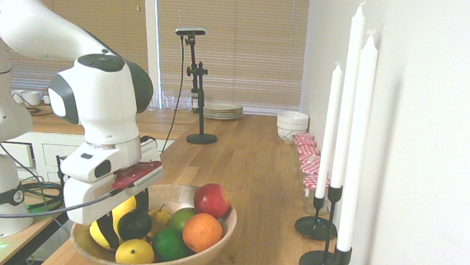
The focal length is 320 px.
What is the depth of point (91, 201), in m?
0.523
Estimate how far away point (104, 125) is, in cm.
50.7
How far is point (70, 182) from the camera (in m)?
0.506
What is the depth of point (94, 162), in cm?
50.1
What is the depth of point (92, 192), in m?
0.525
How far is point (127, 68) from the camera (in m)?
0.519
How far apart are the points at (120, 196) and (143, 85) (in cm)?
21.2
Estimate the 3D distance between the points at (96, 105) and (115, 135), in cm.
5.5
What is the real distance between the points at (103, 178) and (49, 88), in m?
0.178
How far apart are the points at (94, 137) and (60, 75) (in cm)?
12.5
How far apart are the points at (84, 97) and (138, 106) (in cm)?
14.5
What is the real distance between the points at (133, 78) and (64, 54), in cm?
19.4
